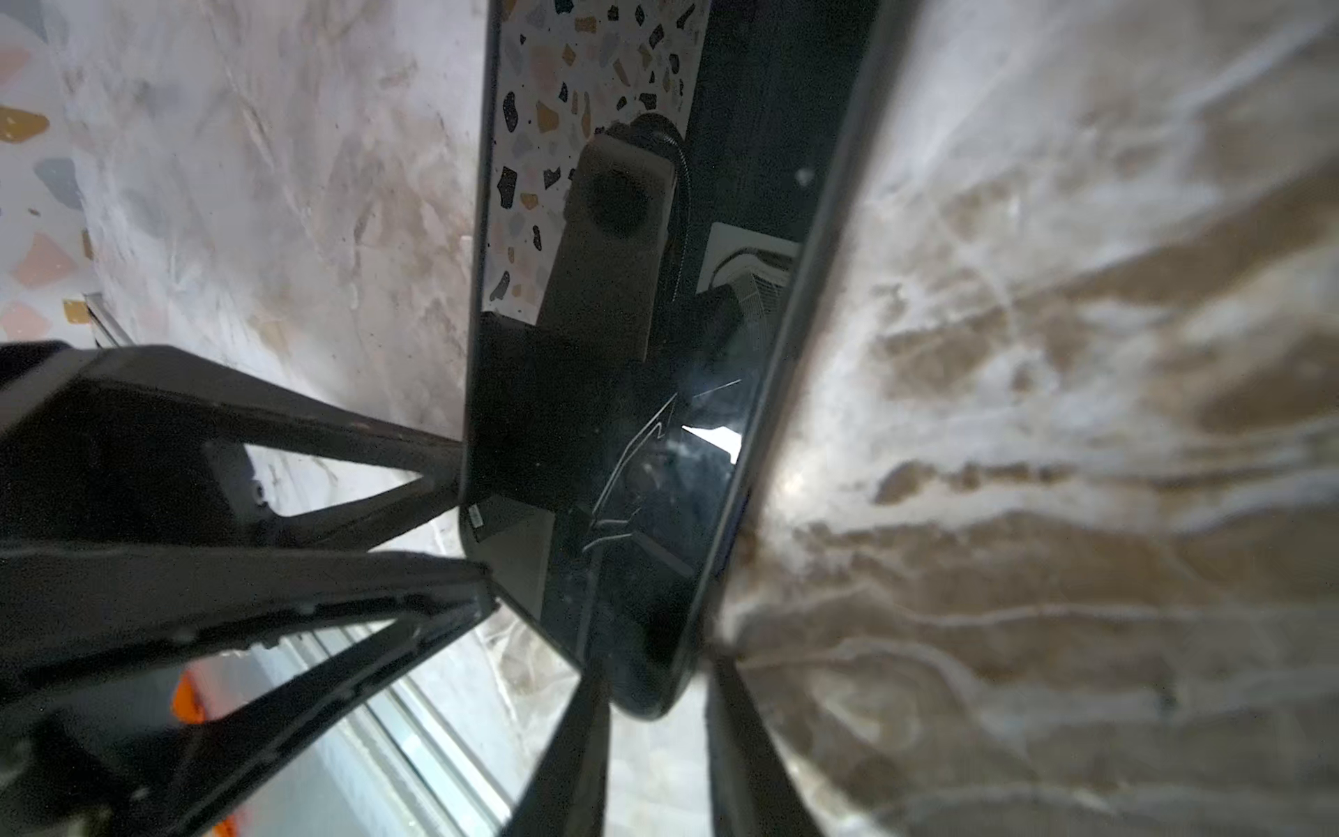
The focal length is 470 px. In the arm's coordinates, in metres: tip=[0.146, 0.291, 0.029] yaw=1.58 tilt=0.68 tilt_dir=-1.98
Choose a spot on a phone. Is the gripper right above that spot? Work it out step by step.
Phone: at (676, 126)
Where the gripper would land: (669, 668)
Gap right in the picture ≈ 0.002 m
Gap up in the picture ≈ 0.096 m
Picture right, in the arm's axes = (cos(yaw), sin(yaw)) = (cos(1.58), sin(1.58)) = (-0.009, 1.000)
Picture up, in the arm's axes = (-sin(yaw), cos(yaw)) = (-1.000, -0.009)
Move = gap right × picture right + gap up × picture up = 0.002 × (-0.009, 1.000) + 0.096 × (-1.000, -0.009) = (-0.096, 0.001) m
New position = tip + move = (0.146, 0.291) + (-0.096, 0.001) = (0.050, 0.292) m
Distance to move = √((-0.096)² + 0.001²) = 0.096 m
Lined up (within 0.02 m)? 0.096 ≥ 0.02, so no
